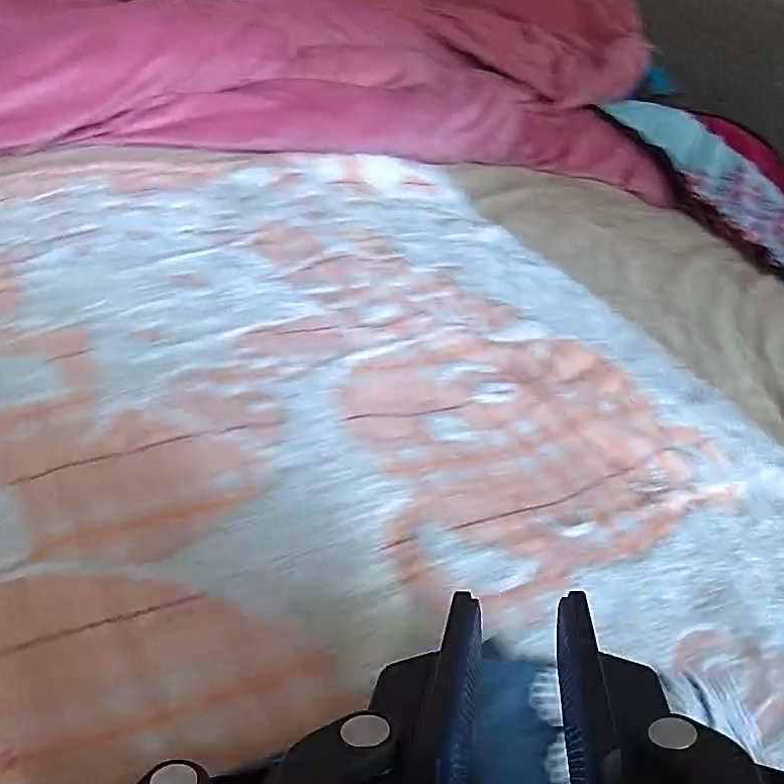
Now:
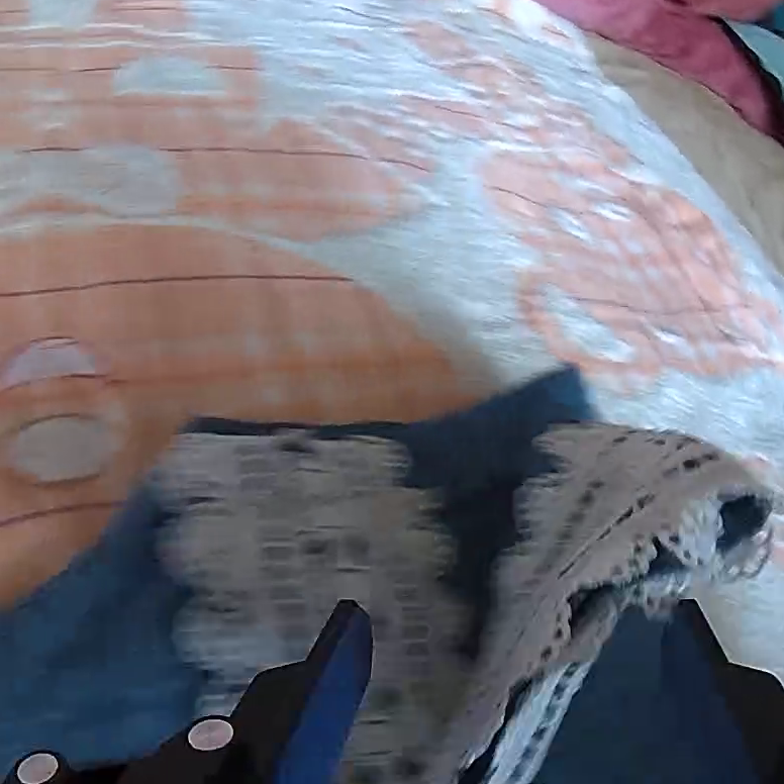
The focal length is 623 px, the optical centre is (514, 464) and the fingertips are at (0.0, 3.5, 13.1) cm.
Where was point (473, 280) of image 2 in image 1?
[339, 549]
